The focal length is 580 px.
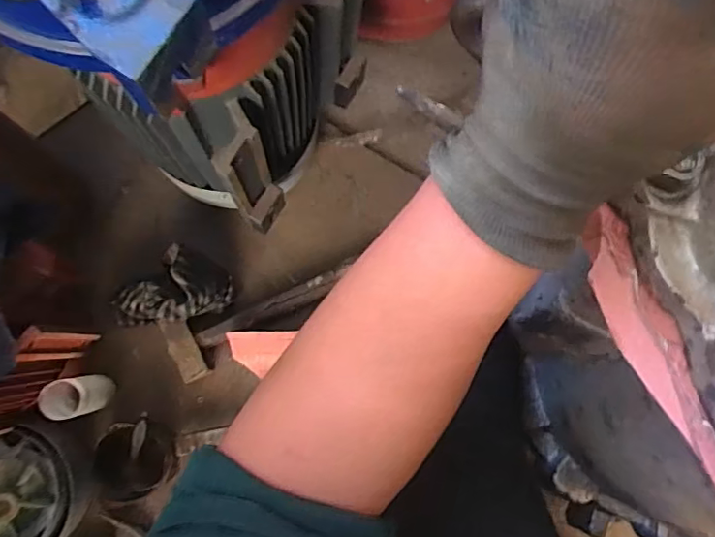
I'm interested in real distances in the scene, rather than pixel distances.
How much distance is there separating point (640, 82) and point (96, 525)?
2.866ft

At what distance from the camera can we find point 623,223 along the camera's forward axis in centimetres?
30.4

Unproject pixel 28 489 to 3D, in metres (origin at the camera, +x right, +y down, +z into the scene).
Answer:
(-0.425, 0.285, 0.747)

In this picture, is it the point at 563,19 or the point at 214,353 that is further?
the point at 214,353

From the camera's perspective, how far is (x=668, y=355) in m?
0.296

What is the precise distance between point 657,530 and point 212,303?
1.936ft

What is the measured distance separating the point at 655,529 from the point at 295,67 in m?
0.593

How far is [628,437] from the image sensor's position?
45.2 centimetres

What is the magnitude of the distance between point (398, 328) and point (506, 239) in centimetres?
6.4

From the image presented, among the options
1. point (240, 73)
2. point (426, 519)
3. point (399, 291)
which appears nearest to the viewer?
point (399, 291)

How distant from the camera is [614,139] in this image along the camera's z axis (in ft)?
0.589

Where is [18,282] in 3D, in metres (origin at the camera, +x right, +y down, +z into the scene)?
(-0.362, 0.015, 0.617)

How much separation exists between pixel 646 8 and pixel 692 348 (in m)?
0.203

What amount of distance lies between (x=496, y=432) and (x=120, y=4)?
1.374ft

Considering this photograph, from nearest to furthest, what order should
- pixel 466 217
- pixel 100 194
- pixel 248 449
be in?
pixel 466 217
pixel 248 449
pixel 100 194

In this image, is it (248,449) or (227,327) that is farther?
(227,327)

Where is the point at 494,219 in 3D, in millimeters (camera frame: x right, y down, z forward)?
(52, -19, 220)

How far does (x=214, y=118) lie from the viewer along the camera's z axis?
1.933 feet

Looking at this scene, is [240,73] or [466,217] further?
[240,73]

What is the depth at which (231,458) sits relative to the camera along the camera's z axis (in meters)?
0.302

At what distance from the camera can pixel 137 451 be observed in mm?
778

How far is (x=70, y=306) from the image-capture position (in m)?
0.774

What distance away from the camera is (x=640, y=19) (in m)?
0.147
